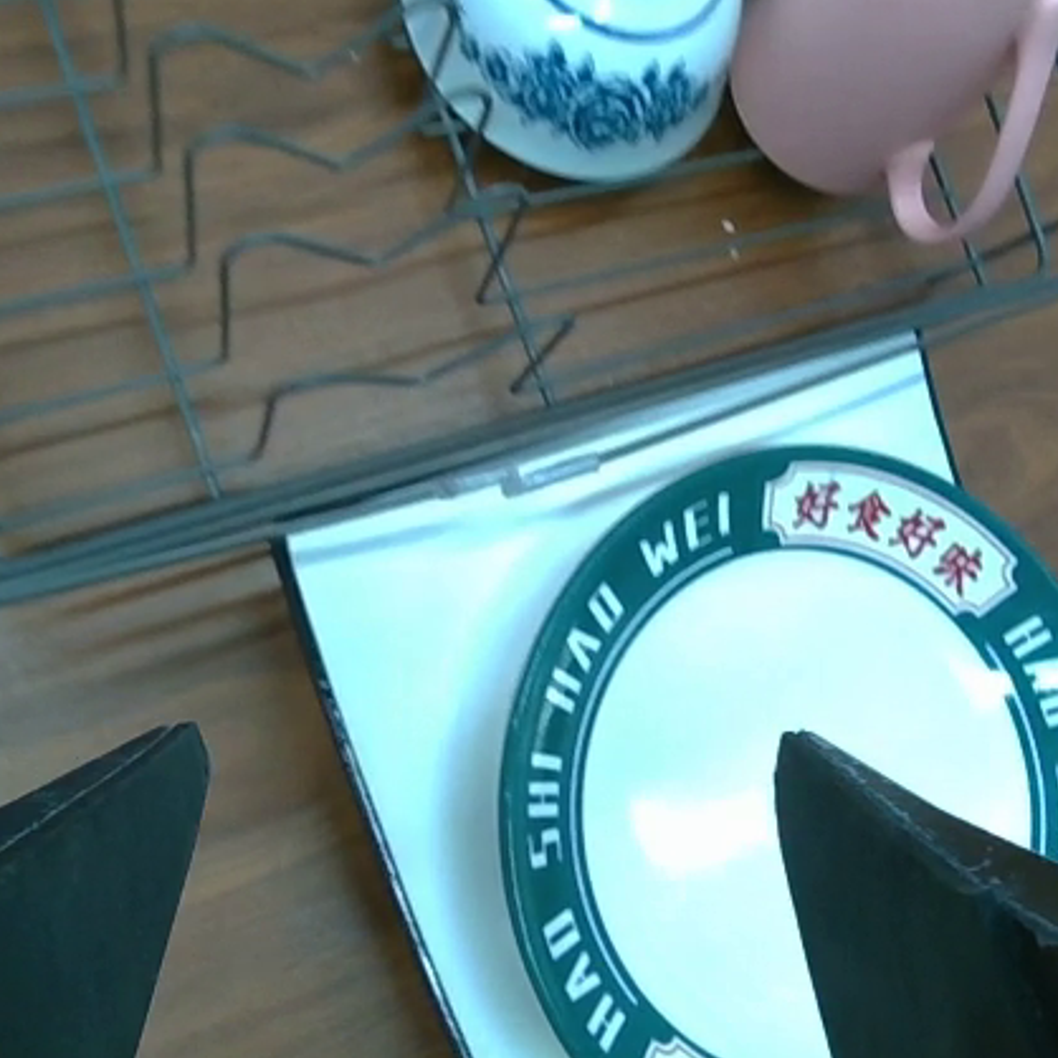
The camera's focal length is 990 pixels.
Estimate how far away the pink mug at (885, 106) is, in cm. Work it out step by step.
True span ≈ 10.1 cm
Opposite edges: (737, 106), (1041, 106)
Span in the image = 1041 − 737 = 304 px
Depth = focal length × true span / span in the image = 990 × 10.1 / 304 = 32.9 cm
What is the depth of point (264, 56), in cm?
32.7
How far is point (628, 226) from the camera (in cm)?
36.4
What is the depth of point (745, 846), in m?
0.28
